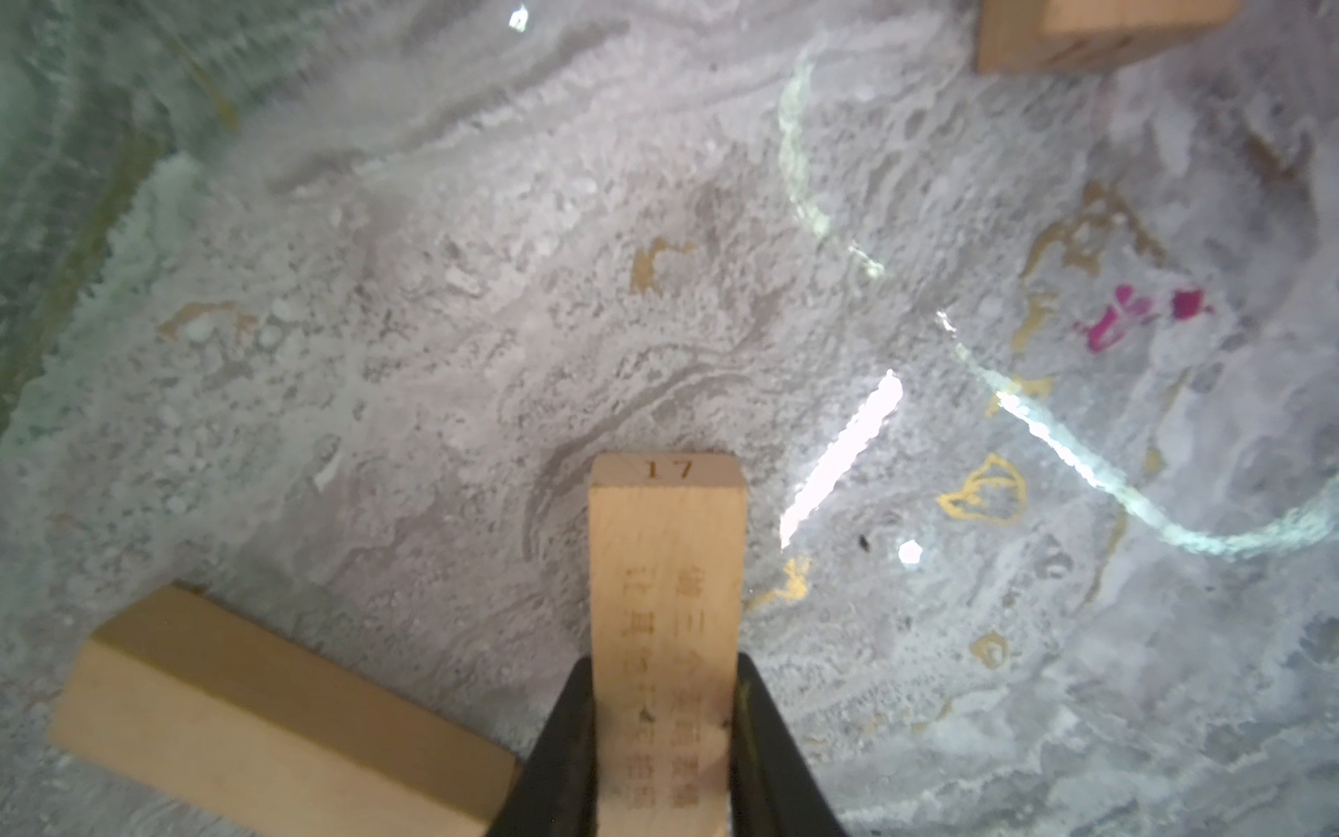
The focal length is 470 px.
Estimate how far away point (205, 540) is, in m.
0.087
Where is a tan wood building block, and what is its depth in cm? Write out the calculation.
Location: (667, 501)
Endpoints: (593, 645), (737, 645)
Apparent size = 737 - 593 = 144 px
Actual size ≈ 2.4 cm
Distance = focal length * actual size / apparent size = 470 * 2.4 / 144 = 7.8 cm
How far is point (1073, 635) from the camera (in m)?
0.098
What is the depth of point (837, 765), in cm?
10.5
